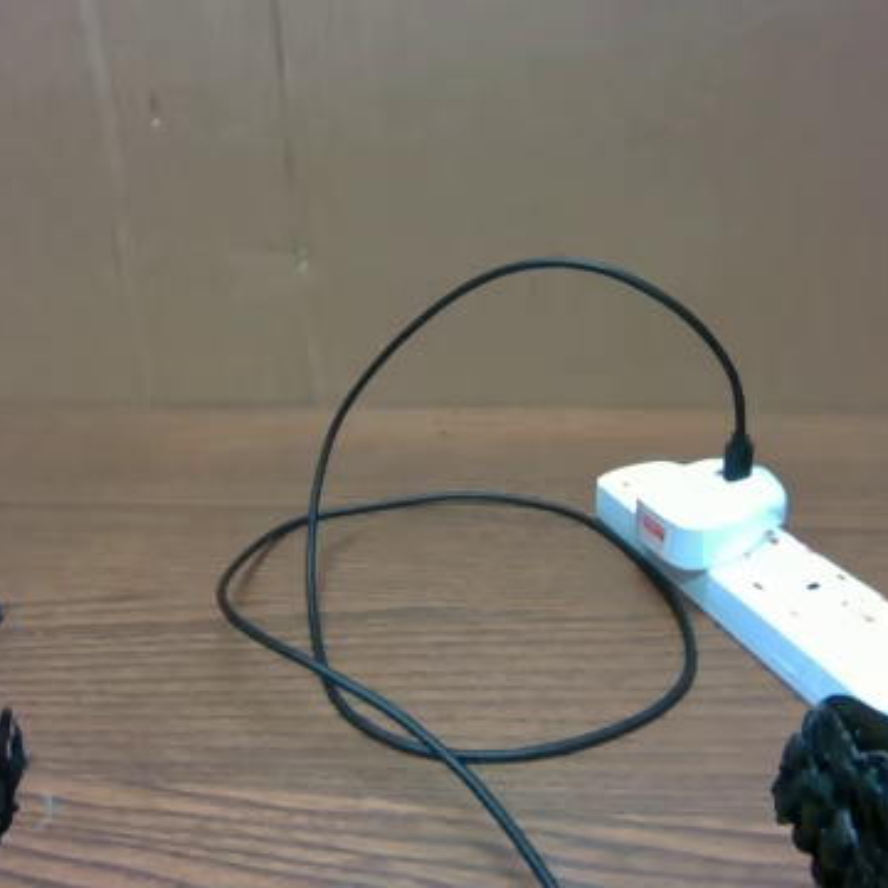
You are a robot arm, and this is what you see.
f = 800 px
The power strip — how far ahead of the fingertips along the approach axis (inches)? Answer in JSON. Answer: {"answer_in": 7.7}
Measure the sideways offset of the power strip from the jaws. (Unit: inches) Answer in JSON. Count right as positive. Answer: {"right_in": 7.0}
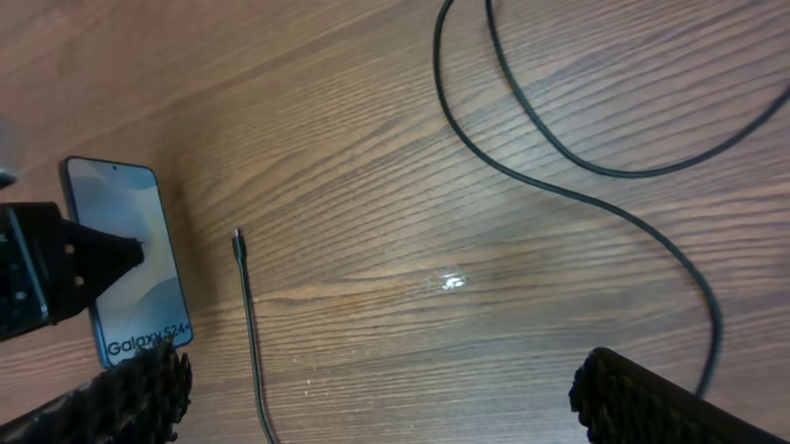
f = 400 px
The phone — how far ahead of the fingertips along the approach axis (inches)? Answer in JSON. Answer: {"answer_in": 8.7}
Measure the sideways offset of the phone from the jaws. (Unit: inches) Answer in JSON. Use signs: + is right. Answer: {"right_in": -8.8}
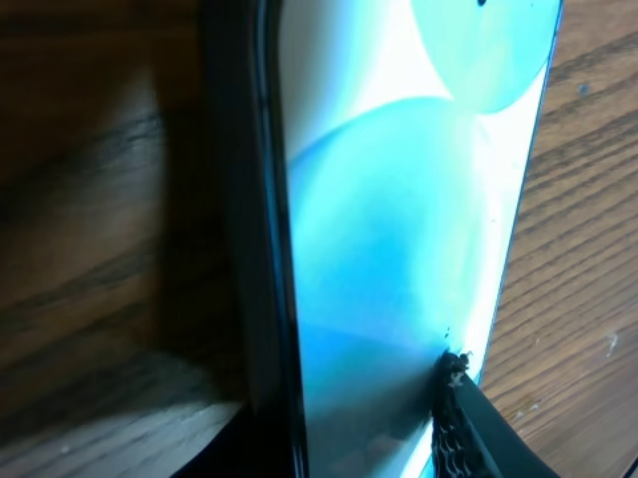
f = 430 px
Measure the sideways offset of the phone from the jaws. (Unit: inches) Answer in JSON. Use signs: + is right. Answer: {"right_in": 0.2}
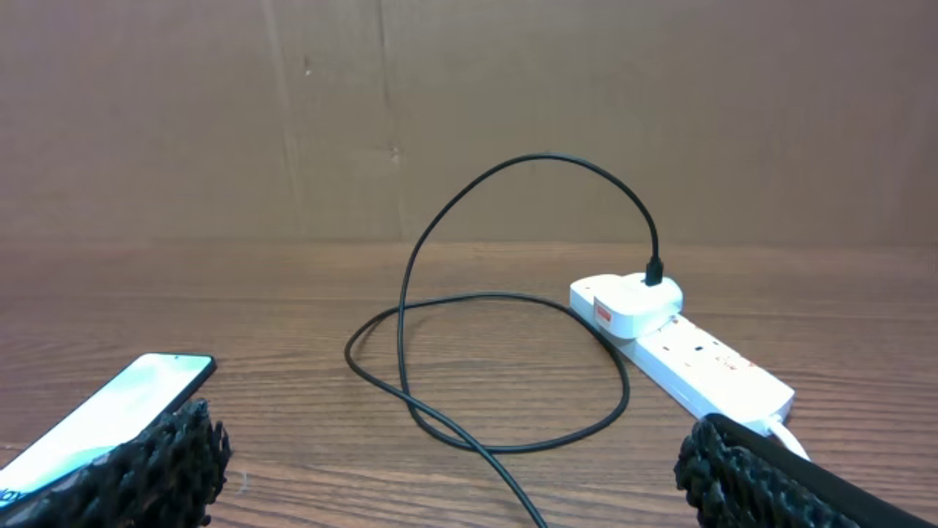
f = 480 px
Measure the sideways offset of the power strip at (x=718, y=383) from the jaws. (Unit: inches) Answer in JSON. Positive means right. Answer: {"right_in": 7.0}
